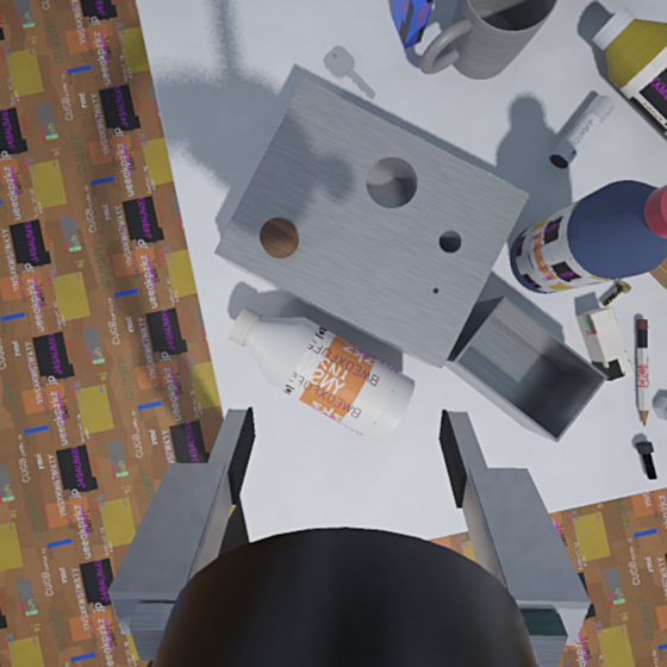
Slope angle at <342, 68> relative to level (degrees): 2
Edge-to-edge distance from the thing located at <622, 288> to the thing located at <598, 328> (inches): 0.2
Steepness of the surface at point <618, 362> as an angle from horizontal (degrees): 0
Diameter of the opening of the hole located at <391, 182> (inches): 1.6
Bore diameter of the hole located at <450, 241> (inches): 0.7
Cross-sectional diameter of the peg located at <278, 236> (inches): 1.1
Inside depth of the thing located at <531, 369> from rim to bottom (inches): 2.3
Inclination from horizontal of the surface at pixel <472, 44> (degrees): 86
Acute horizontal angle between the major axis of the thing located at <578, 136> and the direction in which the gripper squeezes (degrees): 52
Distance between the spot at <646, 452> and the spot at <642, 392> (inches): 2.0
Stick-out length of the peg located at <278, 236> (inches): 0.5
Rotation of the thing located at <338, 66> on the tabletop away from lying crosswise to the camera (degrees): 46
